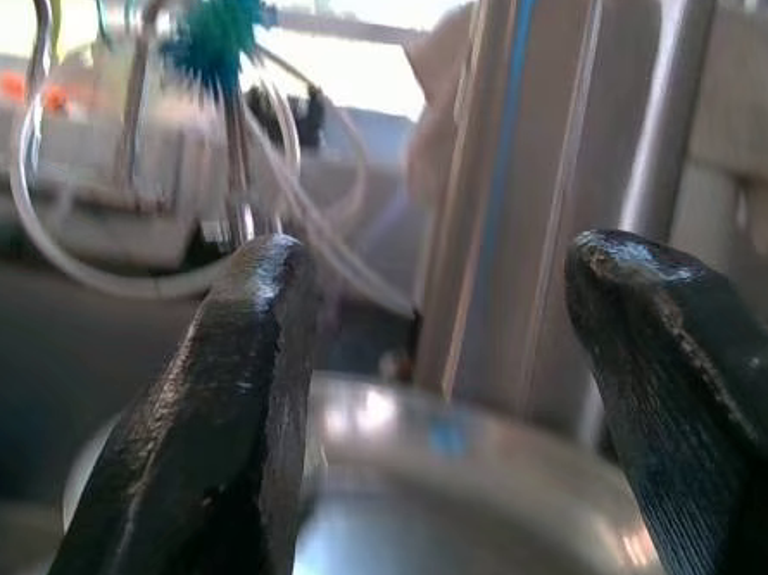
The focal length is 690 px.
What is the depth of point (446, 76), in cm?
50.5
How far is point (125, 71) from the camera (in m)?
0.64
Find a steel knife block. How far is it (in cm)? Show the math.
Position in the image: (579, 88)
Edge pixels: (450, 172), (672, 217)
Size in the image = √((672 − 450)² + (217 − 172)²) = 227 px
Real size ≈ 10.6 cm
Depth = focal length × real size ÷ size in the image = 690 × 10.6 ÷ 227 = 32.2 cm
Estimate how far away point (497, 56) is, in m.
0.33
